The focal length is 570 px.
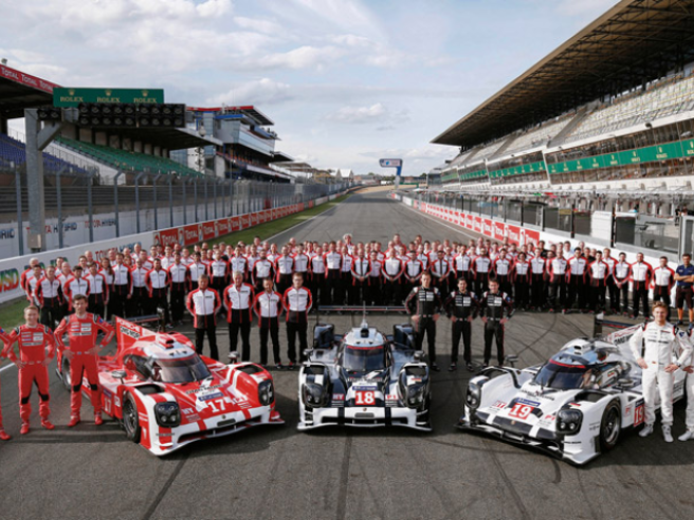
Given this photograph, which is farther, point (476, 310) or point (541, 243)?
point (541, 243)

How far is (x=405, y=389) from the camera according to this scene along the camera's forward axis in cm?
752

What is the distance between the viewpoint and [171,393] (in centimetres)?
725

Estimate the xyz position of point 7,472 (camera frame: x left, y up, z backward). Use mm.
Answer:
(3705, -2333, -6355)

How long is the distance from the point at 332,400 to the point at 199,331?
3.66 meters

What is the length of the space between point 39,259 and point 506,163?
207ft

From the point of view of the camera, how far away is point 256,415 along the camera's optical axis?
7.32 meters

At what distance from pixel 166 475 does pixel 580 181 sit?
4844cm

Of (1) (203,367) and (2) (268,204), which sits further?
(2) (268,204)

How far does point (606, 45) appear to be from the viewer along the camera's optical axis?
41.8 meters

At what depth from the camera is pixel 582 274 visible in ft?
48.2

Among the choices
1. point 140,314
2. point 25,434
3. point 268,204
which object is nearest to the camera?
point 25,434

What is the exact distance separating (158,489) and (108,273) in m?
7.77

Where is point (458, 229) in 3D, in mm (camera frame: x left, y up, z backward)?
(-8113, 2184, -40948)

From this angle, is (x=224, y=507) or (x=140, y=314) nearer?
(x=224, y=507)

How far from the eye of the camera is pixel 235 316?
1020cm

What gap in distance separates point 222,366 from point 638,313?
36.4ft

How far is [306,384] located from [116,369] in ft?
9.81

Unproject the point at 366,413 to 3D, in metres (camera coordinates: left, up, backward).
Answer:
(-0.25, -1.98, -7.29)

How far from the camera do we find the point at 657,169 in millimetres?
35546

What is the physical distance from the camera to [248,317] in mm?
10251

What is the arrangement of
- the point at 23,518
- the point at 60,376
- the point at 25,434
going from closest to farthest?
1. the point at 23,518
2. the point at 25,434
3. the point at 60,376

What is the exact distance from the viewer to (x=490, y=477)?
610cm
